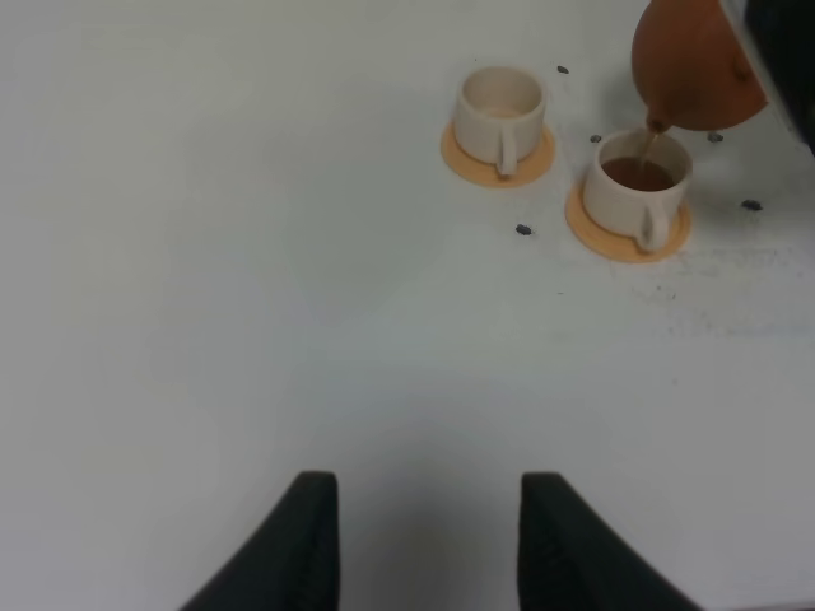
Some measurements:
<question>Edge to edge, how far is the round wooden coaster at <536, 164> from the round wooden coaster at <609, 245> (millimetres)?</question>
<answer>26 mm.</answer>
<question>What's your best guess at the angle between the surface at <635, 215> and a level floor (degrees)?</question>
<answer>89 degrees.</answer>
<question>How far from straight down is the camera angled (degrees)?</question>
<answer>38 degrees.</answer>
